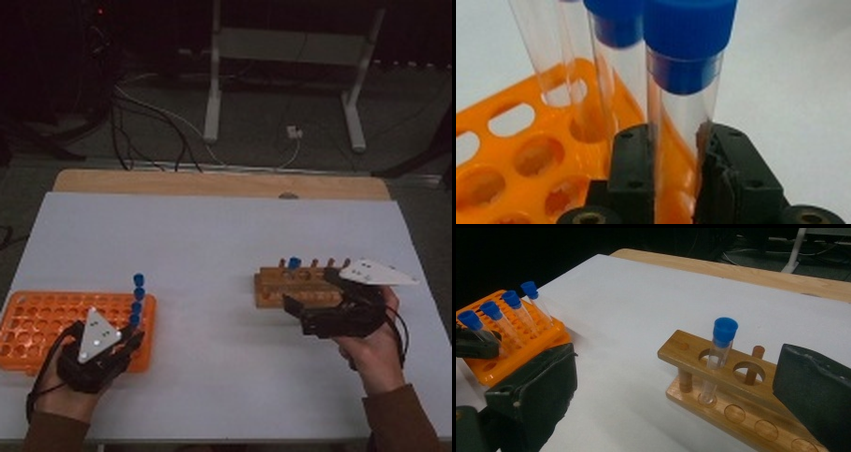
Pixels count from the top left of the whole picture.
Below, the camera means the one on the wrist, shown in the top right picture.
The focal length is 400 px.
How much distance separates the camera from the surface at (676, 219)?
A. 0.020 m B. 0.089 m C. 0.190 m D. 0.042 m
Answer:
B
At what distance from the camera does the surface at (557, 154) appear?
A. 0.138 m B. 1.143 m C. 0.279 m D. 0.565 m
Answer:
A
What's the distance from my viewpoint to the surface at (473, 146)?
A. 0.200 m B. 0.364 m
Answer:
A
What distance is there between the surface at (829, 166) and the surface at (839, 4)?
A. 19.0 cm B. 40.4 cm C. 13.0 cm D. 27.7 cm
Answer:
C
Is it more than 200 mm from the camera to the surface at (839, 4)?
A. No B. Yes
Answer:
B
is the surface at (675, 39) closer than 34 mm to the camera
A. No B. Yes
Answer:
A
